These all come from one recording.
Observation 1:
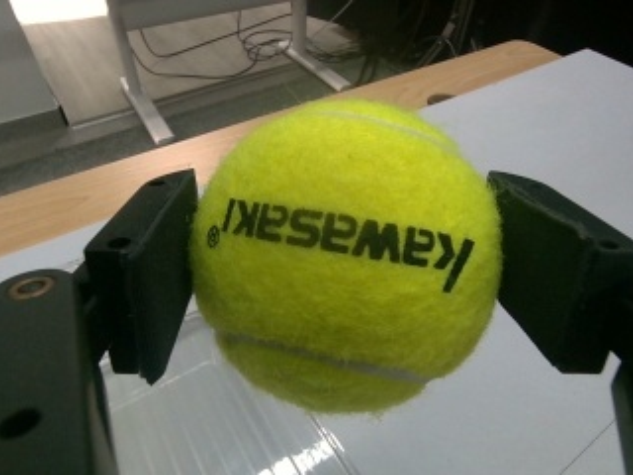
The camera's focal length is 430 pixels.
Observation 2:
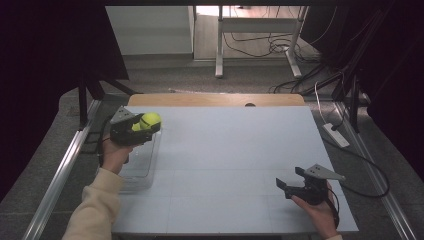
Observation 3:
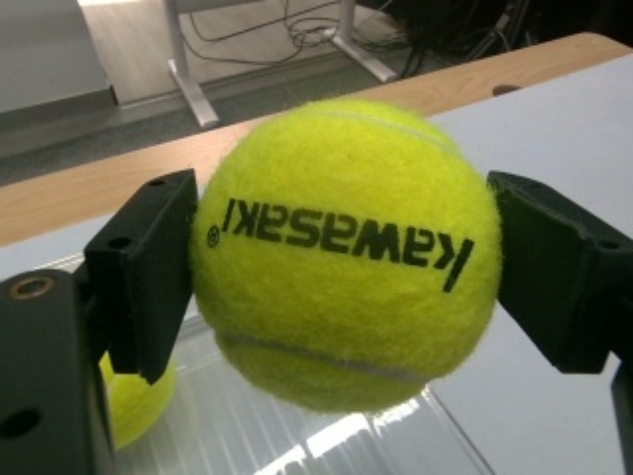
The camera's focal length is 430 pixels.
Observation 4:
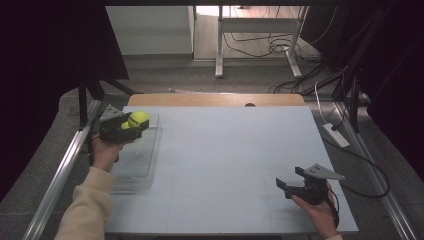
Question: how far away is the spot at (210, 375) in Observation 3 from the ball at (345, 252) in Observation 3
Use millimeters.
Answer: About 180 millimetres.

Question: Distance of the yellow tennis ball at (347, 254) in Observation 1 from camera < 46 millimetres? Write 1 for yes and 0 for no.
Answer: 0

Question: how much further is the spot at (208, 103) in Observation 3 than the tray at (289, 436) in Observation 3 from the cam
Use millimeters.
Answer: About 1379 millimetres.

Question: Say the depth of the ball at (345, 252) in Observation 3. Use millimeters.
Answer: About 81 millimetres.

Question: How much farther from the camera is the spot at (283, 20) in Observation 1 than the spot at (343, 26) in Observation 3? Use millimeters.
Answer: 403 millimetres.

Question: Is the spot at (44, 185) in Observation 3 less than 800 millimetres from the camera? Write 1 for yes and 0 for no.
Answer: 1

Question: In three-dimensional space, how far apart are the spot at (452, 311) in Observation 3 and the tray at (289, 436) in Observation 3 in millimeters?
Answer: About 161 millimetres.

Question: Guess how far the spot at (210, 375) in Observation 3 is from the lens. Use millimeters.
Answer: About 233 millimetres.

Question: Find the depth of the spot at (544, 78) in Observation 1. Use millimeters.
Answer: About 526 millimetres.

